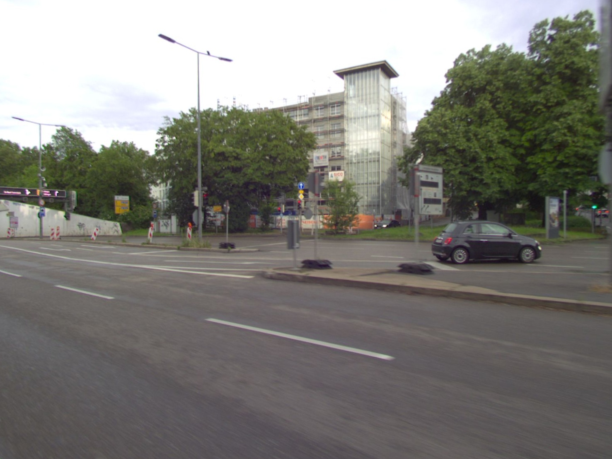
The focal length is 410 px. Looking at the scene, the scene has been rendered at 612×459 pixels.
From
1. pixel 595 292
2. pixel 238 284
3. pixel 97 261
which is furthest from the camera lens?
pixel 97 261

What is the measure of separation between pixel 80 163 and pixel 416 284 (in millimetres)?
69330

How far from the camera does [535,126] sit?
34.4 m

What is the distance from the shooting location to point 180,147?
46.3 metres

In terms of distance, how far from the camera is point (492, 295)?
23.4 feet

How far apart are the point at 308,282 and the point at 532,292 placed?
14.3ft

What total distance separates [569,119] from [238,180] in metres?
29.9

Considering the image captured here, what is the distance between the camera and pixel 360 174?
60.9 meters

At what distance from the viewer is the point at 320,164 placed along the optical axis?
62.7 m

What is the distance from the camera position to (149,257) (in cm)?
1924

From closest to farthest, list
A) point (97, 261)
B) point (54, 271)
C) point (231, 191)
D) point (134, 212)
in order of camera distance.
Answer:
point (54, 271) < point (97, 261) < point (231, 191) < point (134, 212)

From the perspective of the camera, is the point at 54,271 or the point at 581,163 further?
the point at 581,163

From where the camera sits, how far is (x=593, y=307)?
6.31 meters

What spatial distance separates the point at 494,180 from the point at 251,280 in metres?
29.3

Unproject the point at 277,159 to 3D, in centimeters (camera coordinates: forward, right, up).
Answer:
(5217, -361, 861)

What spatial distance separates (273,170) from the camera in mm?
45181

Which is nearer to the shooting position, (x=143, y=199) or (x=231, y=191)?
(x=231, y=191)

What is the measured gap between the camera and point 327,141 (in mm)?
62938

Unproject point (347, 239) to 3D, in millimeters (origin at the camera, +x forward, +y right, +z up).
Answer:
(31216, 3083, -748)

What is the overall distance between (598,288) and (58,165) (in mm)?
84383

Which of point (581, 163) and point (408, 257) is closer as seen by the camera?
point (408, 257)

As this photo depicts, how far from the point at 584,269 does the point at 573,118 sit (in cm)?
2373

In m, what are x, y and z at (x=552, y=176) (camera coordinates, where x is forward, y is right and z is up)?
(32.57, 18.78, 3.95)
